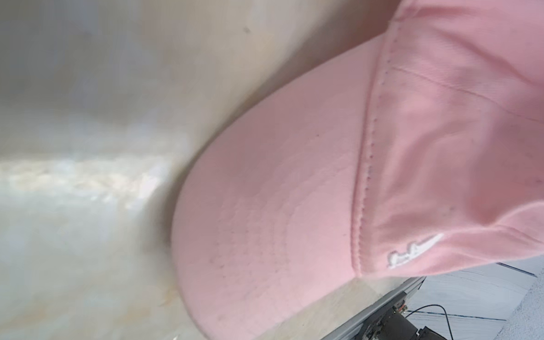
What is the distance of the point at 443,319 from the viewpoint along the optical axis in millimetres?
729

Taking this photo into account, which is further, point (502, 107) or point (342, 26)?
point (342, 26)

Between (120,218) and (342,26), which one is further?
(342,26)

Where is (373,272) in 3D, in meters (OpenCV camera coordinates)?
(0.044, 0.041, 0.125)

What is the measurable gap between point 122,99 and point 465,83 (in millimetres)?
116

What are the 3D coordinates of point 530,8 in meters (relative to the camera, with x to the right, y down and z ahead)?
(0.090, -0.053, 0.097)

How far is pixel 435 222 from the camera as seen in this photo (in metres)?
0.114

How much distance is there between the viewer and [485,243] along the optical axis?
117 mm

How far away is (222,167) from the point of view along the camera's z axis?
0.391ft

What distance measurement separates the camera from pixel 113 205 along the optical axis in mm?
106

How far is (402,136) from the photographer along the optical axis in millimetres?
115

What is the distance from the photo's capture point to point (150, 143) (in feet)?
0.340

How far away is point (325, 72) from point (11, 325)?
0.129m

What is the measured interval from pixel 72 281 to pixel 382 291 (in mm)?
482

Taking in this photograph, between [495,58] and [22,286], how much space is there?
0.565 ft

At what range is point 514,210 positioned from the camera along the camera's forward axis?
103 mm

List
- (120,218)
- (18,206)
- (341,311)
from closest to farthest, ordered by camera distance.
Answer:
(18,206) < (120,218) < (341,311)

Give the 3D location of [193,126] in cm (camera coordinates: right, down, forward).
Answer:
(-2.6, -1.4, 11.1)

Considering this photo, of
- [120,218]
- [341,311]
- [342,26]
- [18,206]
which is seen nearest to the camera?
[18,206]

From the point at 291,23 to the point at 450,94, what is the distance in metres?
0.065

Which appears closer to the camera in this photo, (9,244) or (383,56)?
(9,244)

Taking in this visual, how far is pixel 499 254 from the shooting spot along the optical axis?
11.6 cm
